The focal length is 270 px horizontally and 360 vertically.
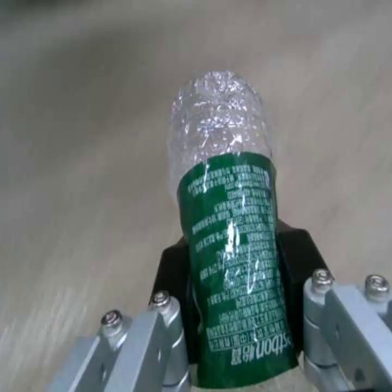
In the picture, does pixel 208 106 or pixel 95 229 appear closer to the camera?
pixel 208 106

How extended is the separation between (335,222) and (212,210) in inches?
11.49

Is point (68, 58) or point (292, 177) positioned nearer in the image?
point (292, 177)

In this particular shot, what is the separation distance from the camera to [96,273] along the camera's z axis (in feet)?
0.99

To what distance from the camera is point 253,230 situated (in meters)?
0.10

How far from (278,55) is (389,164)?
24.1 centimetres

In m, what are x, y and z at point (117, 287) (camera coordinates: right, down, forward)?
(-0.084, 0.074, 0.295)

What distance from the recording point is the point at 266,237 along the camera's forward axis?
0.10 meters

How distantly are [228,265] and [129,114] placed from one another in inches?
14.02

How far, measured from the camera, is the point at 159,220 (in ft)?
1.09

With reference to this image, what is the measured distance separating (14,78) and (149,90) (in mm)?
214

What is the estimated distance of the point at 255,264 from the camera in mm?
91

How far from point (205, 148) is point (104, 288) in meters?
0.23

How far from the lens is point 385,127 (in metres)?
0.41

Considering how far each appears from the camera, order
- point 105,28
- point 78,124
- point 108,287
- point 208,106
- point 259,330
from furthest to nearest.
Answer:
1. point 105,28
2. point 78,124
3. point 108,287
4. point 208,106
5. point 259,330

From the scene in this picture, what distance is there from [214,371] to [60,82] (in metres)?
0.46

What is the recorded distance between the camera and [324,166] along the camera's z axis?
1.225 ft

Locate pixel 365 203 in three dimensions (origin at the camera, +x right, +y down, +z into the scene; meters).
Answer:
(0.231, 0.008, 0.345)

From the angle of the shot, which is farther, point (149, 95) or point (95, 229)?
point (149, 95)

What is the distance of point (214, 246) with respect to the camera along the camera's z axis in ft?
0.31

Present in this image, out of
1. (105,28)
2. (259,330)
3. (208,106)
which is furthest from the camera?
(105,28)

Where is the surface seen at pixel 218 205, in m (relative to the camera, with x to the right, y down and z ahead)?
(0.008, 0.003, 0.098)

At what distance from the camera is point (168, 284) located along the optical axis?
0.321ft
